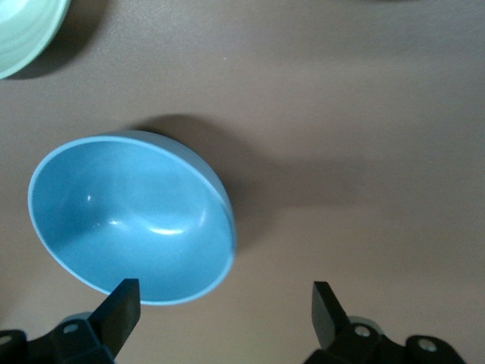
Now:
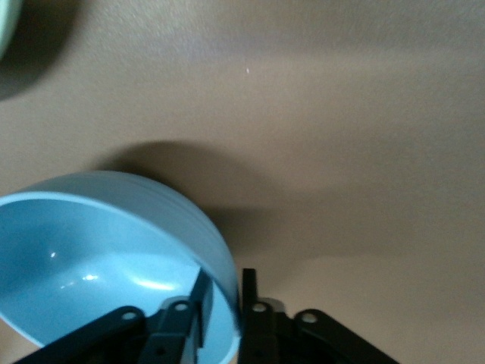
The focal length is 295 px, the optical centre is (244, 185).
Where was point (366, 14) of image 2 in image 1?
[304, 22]
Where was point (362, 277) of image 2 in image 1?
[314, 224]
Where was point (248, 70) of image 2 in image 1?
[225, 59]
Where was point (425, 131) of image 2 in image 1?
[350, 105]
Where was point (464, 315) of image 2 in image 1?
[392, 255]
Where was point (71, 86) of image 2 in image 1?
[94, 67]
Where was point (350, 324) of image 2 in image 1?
[308, 267]
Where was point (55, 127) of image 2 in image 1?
[79, 99]
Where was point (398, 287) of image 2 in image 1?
[342, 232]
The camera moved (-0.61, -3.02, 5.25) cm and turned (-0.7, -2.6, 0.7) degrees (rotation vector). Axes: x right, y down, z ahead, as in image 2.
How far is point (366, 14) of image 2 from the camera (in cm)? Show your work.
Match in image 1: (304, 22)
Lens distortion: small
Without the rotation = (304, 22) rotated by (0.7, 2.6, -0.7) degrees = (316, 15)
Disparity in x = 316 - 366 = -50 px
Pixels from centre = 316 - 244 = 72 px
Depth = (focal length * move right - pixels from centre * move ahead) / disparity = (295 * (-0.61) - 72 * 5.25) / (-50) = (-179.95 - 378) / (-50) = -557.95 / (-50) = 11.2 cm
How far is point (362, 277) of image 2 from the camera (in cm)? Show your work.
Match in image 1: (314, 224)
Lens distortion: small
Without the rotation = (314, 224) rotated by (0.7, 2.6, -0.7) degrees = (329, 220)
Disparity in y = 220 - 277 = -57 px
Pixels from centre = 220 - 185 = 35 px
Depth = (focal length * move down - pixels from centre * move ahead) / disparity = (295 * (-3.02) - 35 * 5.25) / (-57) = (-890.9 - 183.75) / (-57) = -1074.65 / (-57) = 18.9 cm
